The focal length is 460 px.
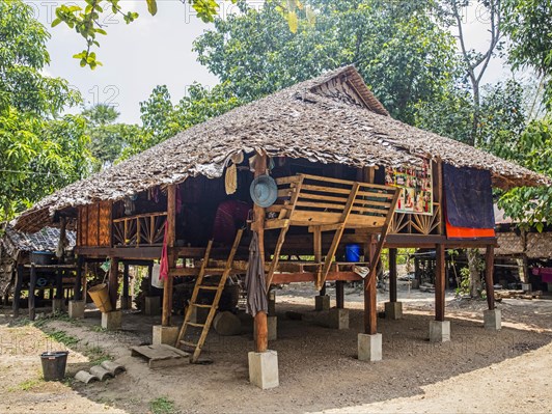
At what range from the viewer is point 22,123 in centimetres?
1337

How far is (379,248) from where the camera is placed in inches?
324

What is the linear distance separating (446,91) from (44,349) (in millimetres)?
16440

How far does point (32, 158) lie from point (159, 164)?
7114 mm

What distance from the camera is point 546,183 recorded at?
10564 millimetres

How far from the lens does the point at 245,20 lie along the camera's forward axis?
72.7ft

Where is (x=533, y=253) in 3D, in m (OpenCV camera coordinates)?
(10.07, 1.82, 17.81)

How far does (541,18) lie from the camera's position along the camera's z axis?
12.1 metres

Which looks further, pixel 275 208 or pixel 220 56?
pixel 220 56

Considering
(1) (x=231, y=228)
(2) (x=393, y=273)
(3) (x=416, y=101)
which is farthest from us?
(3) (x=416, y=101)

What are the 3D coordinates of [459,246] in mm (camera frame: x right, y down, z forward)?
(4363, 939, 10904)

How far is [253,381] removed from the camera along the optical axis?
268 inches

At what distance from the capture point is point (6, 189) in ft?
44.3

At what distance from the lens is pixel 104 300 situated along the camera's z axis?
1130 centimetres

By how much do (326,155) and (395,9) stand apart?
53.8 ft

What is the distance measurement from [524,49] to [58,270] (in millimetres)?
15161

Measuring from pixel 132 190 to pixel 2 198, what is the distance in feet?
29.0

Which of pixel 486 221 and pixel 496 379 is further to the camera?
pixel 486 221

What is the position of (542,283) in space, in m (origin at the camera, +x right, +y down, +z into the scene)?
(11.26, 3.25, 19.28)

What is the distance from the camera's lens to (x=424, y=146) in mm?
9045

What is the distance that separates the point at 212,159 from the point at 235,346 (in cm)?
455

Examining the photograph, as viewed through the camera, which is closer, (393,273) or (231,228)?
(231,228)

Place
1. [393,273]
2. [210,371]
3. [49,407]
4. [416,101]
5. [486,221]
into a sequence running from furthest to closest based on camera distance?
[416,101], [393,273], [486,221], [210,371], [49,407]
